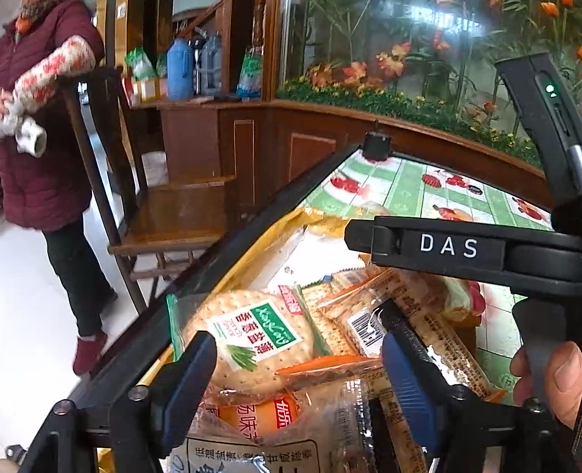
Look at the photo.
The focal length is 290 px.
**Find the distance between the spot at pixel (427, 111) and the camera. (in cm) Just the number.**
110.7

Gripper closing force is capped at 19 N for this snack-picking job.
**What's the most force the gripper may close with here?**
19 N

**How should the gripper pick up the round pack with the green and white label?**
Gently, so the contents don't crumble

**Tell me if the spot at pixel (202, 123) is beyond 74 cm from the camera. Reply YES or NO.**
YES.

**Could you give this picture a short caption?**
Gripper over a bag of packaged snacks

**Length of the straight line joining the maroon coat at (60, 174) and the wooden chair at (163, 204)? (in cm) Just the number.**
39.5

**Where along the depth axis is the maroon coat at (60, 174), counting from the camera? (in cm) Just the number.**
60.0

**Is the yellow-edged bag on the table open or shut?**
The bag is open, with the packs inside it showing.

